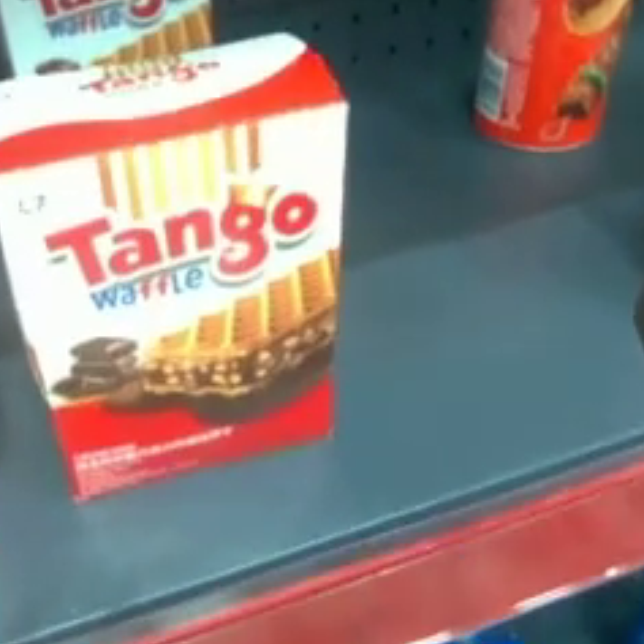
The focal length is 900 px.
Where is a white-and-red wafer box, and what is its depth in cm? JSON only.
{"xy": [161, 161], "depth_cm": 23.5}
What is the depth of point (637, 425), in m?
0.334
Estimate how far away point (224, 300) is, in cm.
27.3
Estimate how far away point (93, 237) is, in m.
0.243
